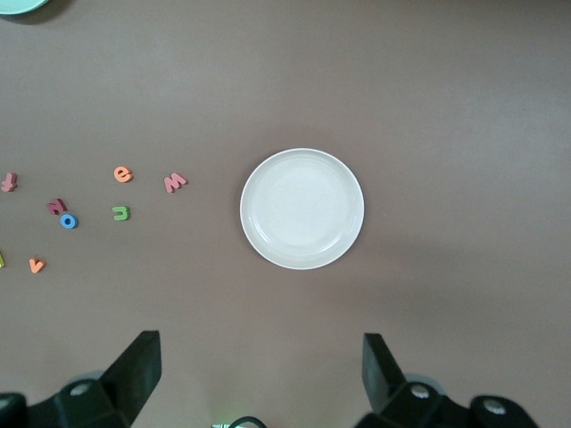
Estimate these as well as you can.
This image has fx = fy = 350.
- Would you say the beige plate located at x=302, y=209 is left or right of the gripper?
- right
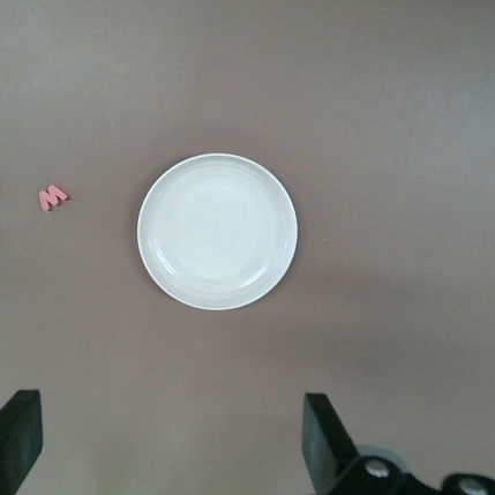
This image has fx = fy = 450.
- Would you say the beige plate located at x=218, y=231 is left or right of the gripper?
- right
